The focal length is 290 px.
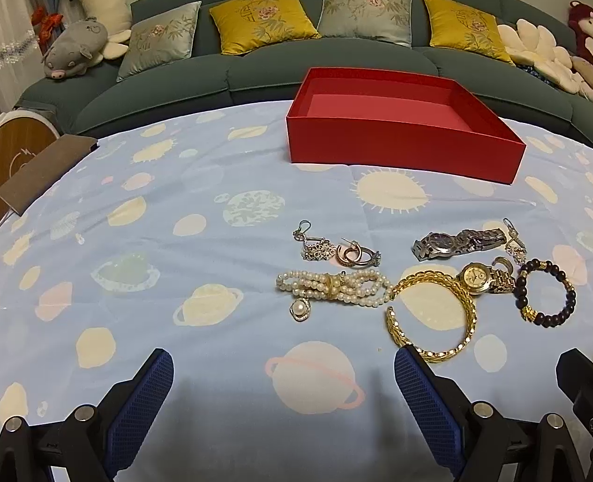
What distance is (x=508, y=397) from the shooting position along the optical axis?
112mm

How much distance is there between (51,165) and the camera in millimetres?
382

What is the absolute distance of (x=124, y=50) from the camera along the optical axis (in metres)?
1.06

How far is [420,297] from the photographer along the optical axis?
0.16m

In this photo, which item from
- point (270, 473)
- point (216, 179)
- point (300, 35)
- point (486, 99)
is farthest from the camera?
point (300, 35)

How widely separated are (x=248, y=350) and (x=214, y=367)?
0.02 metres

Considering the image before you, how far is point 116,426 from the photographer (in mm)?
57

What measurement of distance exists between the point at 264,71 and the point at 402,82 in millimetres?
591

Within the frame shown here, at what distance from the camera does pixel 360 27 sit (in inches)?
39.18

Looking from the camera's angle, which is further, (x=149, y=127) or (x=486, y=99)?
(x=486, y=99)

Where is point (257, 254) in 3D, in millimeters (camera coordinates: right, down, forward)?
(-27, 9, 201)

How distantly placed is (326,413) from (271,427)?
0.091ft

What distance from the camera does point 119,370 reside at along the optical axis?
14.1cm

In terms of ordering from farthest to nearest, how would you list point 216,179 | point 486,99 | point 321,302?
point 486,99, point 216,179, point 321,302

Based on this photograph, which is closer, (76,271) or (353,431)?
(353,431)

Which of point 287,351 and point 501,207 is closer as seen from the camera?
point 287,351

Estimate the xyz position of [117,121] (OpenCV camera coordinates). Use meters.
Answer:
(-0.675, -0.480, 0.898)

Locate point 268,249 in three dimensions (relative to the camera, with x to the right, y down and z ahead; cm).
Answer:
(-2.0, 0.6, 20.3)

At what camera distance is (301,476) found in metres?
0.10

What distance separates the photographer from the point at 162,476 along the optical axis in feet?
0.32

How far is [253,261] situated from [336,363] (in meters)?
0.09

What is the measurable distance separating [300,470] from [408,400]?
60 millimetres

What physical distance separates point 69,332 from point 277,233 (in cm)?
17.9
